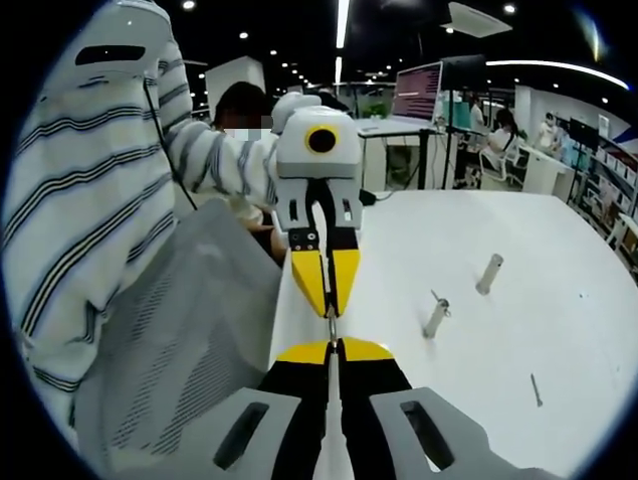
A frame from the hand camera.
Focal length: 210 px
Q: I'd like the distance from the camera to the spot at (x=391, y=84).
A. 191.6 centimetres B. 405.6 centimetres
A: B. 405.6 centimetres
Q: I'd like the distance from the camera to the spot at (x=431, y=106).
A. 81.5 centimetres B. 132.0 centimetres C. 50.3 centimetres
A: C. 50.3 centimetres
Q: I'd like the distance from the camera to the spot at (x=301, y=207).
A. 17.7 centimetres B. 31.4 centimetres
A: A. 17.7 centimetres
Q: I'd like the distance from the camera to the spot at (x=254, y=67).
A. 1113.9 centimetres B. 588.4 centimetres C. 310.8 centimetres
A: C. 310.8 centimetres
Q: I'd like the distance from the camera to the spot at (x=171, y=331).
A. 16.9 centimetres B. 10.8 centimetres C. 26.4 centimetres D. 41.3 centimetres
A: A. 16.9 centimetres
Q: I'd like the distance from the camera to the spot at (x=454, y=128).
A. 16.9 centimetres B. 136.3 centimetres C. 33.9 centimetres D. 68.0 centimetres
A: B. 136.3 centimetres
